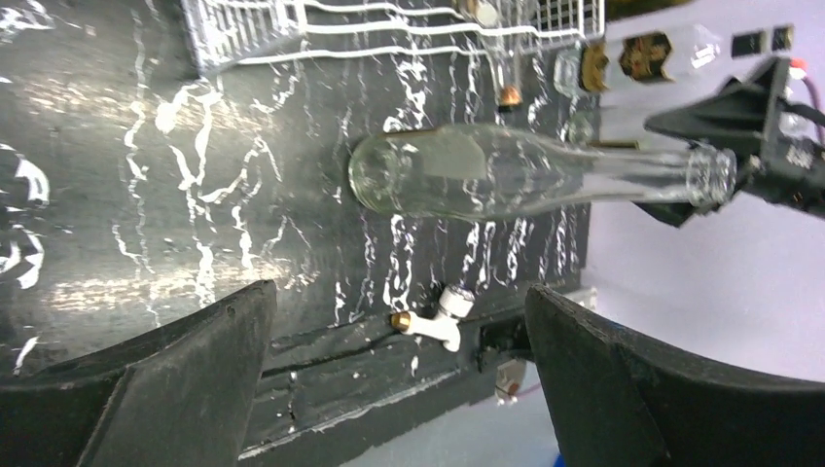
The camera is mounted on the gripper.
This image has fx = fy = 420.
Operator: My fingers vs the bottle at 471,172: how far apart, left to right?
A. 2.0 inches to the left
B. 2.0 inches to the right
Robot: B
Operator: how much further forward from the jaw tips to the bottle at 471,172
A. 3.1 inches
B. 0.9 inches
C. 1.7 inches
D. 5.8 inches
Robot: D
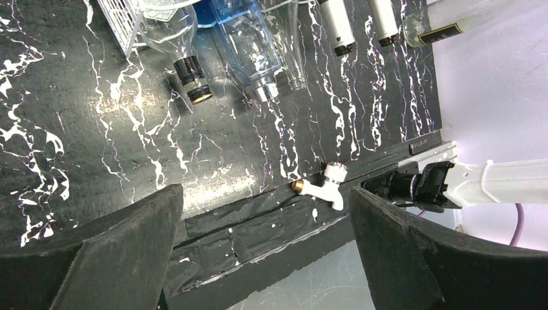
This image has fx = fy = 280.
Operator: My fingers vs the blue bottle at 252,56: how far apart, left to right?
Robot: 0.8 inches to the left
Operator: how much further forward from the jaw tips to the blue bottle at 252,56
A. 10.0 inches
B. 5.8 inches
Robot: A
